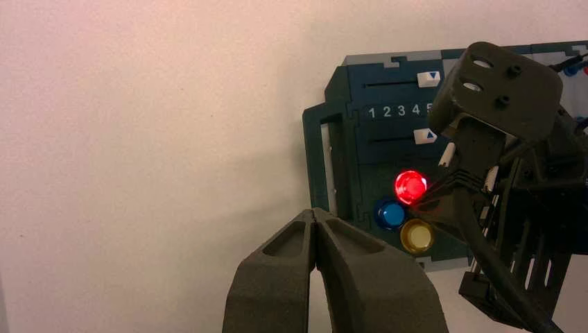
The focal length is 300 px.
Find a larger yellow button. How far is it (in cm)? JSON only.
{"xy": [417, 236], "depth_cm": 28.1}
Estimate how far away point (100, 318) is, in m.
0.34
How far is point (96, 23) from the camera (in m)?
0.37
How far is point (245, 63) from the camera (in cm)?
37.6
